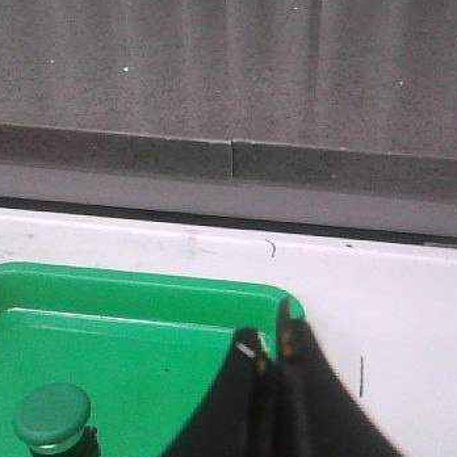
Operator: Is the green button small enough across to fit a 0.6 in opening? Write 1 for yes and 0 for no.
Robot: 0
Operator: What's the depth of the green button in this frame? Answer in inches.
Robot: 12.8 in
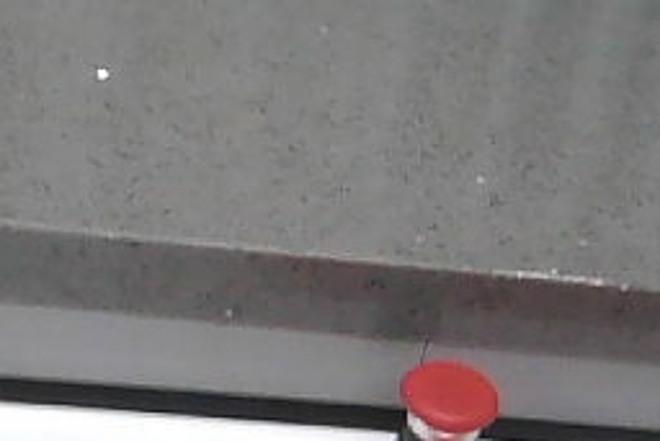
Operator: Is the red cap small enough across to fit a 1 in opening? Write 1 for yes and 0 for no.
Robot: 0
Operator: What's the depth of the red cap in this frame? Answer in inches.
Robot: 19.4 in
